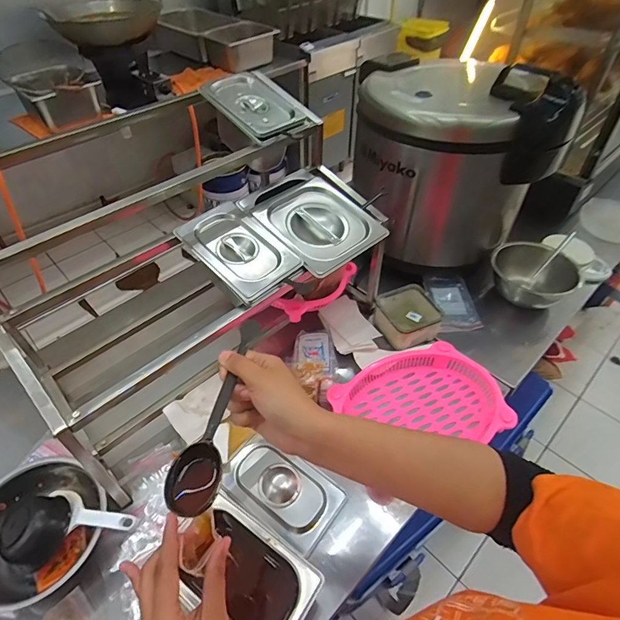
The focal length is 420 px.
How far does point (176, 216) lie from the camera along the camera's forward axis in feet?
8.62

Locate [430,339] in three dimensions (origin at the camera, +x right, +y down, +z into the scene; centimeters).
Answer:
(23.4, 5.7, 81.9)

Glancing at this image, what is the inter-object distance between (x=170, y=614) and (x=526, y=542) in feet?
0.96

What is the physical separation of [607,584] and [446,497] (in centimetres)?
12.4

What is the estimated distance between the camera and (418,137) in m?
0.75

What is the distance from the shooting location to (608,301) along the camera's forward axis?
5.473 ft

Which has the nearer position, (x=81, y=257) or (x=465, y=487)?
(x=465, y=487)

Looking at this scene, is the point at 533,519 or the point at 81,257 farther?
the point at 81,257

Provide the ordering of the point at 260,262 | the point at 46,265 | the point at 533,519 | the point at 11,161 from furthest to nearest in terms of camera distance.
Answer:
1. the point at 46,265
2. the point at 11,161
3. the point at 260,262
4. the point at 533,519

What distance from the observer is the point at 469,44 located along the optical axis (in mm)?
1192

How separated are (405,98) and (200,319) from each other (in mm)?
621

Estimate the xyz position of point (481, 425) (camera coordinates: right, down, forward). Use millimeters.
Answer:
(283, 190, 701)

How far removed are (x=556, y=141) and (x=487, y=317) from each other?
0.36 m

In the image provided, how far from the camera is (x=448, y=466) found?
1.241 feet

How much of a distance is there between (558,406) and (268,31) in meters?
2.19

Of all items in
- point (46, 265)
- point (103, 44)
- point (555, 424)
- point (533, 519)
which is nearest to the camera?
point (533, 519)

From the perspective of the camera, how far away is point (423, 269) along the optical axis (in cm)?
93.0

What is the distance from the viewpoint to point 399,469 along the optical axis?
0.38m

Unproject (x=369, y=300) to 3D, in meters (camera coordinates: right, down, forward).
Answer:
(0.124, -0.021, 0.871)

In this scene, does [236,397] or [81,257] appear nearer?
[236,397]

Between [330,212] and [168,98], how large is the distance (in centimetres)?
153.2

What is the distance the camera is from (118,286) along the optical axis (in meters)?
2.17

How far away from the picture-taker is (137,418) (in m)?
0.66
